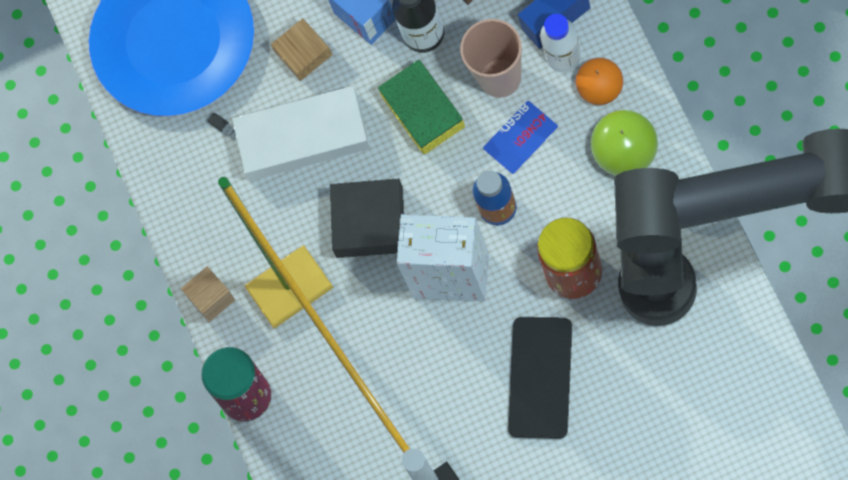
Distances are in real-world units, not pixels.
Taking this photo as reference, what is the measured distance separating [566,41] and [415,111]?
0.21 metres

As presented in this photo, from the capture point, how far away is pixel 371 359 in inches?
145.61

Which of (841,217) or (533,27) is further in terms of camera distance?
(841,217)

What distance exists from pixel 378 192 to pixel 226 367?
1.013 feet

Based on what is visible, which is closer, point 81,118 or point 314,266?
point 314,266

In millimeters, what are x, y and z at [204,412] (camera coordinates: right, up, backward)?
(-346, -272, -4684)

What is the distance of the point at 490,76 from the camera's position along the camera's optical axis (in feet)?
12.04

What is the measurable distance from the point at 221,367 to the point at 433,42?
1.697 ft

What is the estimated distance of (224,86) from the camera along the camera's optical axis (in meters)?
3.81

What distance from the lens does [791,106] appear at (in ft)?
15.44

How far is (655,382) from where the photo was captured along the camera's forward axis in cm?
364.3

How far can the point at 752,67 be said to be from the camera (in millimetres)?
4733

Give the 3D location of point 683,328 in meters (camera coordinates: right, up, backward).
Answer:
(0.319, -0.109, -3.658)

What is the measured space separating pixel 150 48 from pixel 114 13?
2.67 inches

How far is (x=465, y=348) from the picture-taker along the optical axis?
3.69 meters

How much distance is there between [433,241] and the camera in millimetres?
3571
